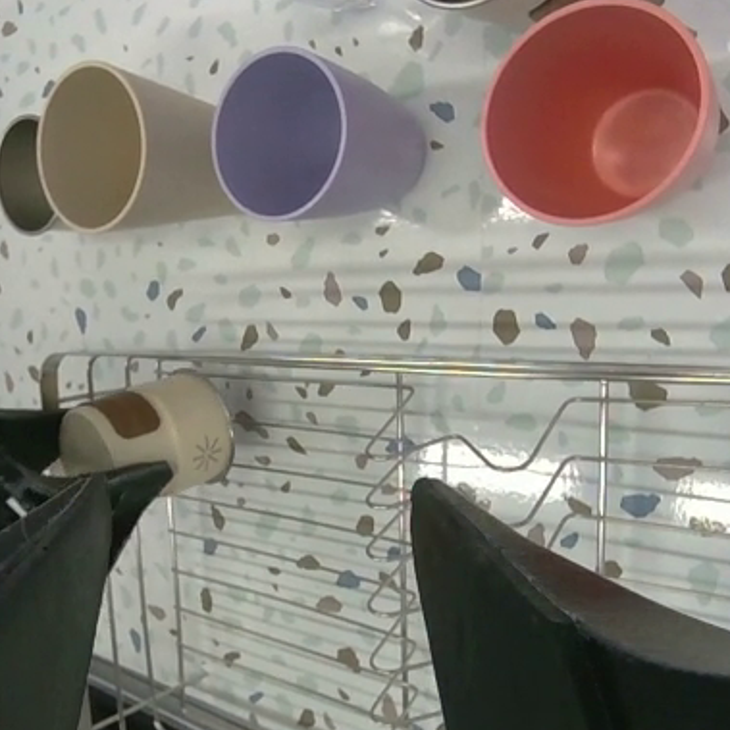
The rack near x=264, y=628 is offset from the tan cup near x=124, y=147, in the camera's directions, by 8.5 centimetres to the right, 31.8 centimetres down and 9.6 centimetres forward.
the depth move for the rack near x=264, y=628 to reach the red-pink cup near x=603, y=108, relative to the camera, is closer
The red-pink cup near x=603, y=108 lies, in relation to the tan cup near x=124, y=147, on the right side of it in the image.
